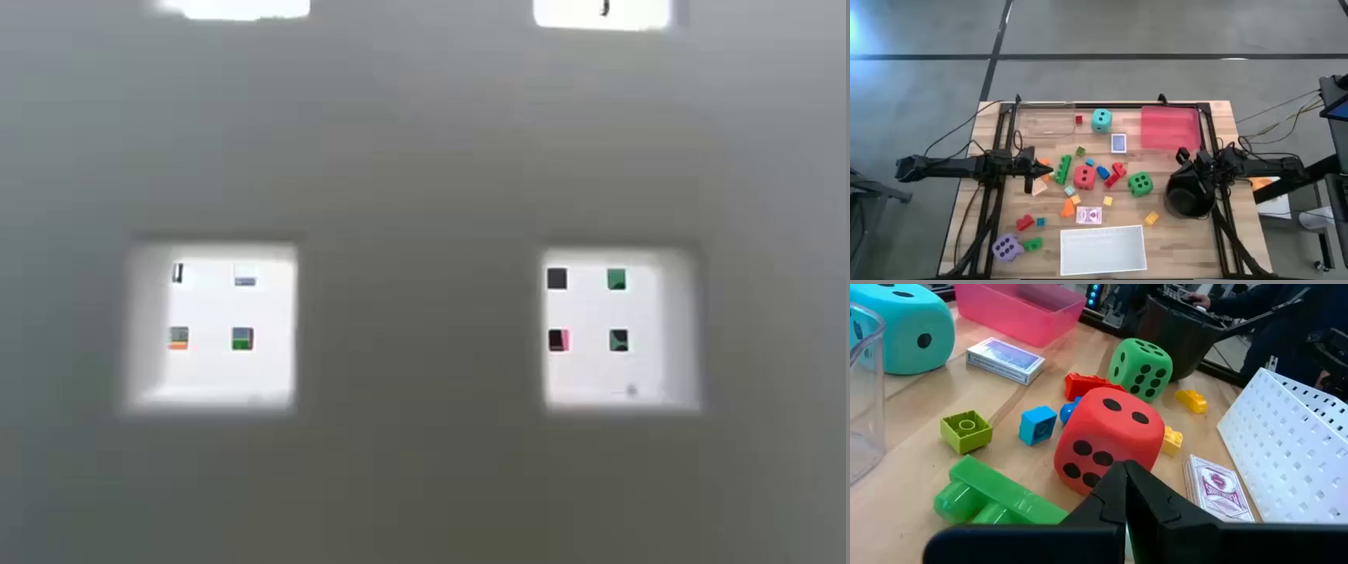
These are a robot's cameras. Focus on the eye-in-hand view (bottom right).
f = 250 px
What planar nudge makes the fingers point straight at the long green plastic brick located at <997, 494>?
(A) left: 8.2 cm; down: 4.8 cm
(B) left: 8.2 cm; up: 4.8 cm
(C) right: 8.2 cm; up: 4.8 cm
(D) right: 8.2 cm; down: 4.8 cm
Answer: A
Tell me whether the jaws would still fall short of the long green plastic brick located at <997, 494> once pushed 8 cm along their axis.
(A) No
(B) Yes
Answer: A
